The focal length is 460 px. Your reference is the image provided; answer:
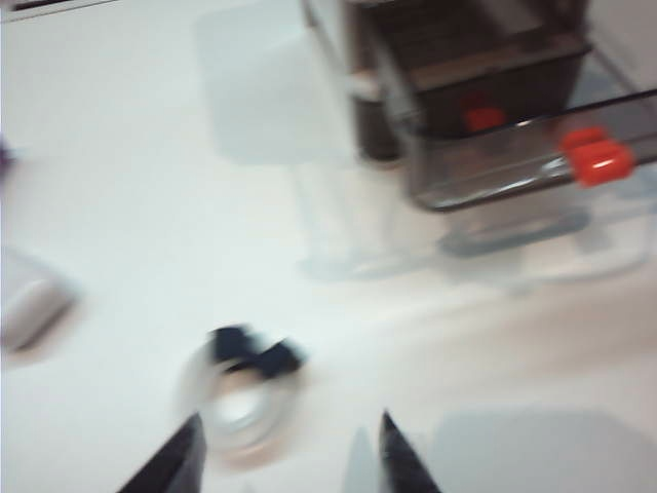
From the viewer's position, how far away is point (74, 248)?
0.887ft

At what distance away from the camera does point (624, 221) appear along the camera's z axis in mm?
243

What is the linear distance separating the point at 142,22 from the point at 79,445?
0.362 m

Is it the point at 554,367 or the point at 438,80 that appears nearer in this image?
the point at 554,367

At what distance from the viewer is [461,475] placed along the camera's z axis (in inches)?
7.21

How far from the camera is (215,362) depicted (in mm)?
206

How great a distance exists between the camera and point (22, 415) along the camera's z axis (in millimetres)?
216

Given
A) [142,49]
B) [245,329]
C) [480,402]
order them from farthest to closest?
[142,49] > [245,329] > [480,402]

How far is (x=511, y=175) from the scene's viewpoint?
168 millimetres

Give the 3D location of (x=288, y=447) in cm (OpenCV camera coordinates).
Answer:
(-2.0, 8.4, 19.6)

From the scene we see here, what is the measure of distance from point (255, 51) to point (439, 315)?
26.5 centimetres

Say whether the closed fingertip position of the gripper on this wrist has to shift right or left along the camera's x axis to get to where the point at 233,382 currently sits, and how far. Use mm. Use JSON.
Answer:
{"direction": "left", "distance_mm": 38}

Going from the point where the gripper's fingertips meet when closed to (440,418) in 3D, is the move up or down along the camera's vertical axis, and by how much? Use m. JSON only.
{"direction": "down", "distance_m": 0.034}

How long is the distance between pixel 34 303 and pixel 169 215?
0.273ft

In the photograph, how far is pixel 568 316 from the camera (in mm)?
216

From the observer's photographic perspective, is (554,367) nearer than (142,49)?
Yes

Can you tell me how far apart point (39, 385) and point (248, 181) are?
153 mm

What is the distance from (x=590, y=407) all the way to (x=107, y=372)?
0.216 meters

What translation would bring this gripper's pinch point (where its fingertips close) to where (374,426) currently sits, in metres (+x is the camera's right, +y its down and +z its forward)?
(0.025, 0.038, 0.102)

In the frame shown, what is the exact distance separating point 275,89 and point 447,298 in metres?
0.204

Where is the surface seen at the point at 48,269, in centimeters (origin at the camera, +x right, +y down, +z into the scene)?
(-14.7, 1.1, 23.8)

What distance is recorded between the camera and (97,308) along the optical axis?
9.65 inches

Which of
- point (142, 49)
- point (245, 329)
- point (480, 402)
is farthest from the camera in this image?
point (142, 49)

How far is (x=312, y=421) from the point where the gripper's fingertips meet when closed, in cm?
11.2

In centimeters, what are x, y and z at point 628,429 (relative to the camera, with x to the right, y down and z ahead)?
(11.6, 7.3, 18.6)

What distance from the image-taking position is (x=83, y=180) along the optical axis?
0.303 metres
